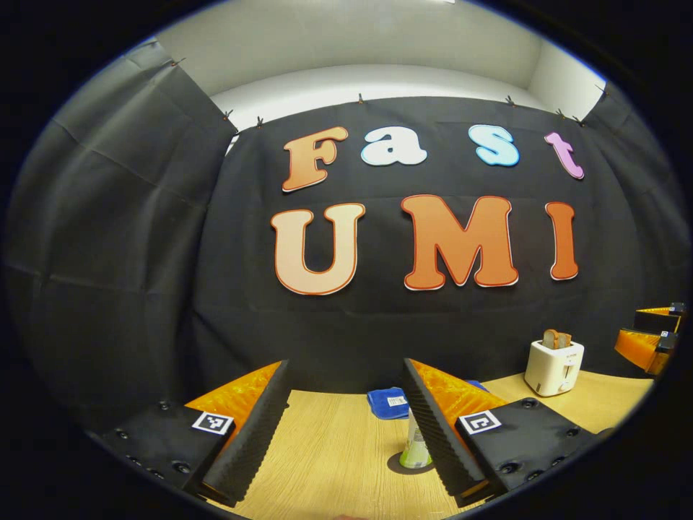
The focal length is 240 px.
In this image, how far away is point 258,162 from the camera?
0.96m

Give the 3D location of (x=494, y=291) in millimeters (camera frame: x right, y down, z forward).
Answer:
(434, 102, 570)

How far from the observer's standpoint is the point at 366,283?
25.72 inches

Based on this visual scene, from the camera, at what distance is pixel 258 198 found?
0.87m

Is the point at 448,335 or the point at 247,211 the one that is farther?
the point at 247,211

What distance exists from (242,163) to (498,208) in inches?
44.28

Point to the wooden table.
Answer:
(330,462)

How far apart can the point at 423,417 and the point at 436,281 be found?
0.56m

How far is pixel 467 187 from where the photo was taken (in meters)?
0.66

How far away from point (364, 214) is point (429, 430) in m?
0.69

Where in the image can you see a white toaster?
(554, 365)

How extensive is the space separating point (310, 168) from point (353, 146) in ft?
0.69

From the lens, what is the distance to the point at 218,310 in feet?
2.39

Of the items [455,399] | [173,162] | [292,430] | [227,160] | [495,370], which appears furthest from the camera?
[227,160]

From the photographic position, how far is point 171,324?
59.4cm

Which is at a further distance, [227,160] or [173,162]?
[227,160]

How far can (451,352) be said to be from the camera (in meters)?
0.58

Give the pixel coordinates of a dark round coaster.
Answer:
(396, 464)

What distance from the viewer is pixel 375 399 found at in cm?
55.1

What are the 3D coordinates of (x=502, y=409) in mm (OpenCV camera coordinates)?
(69, 74, 63)
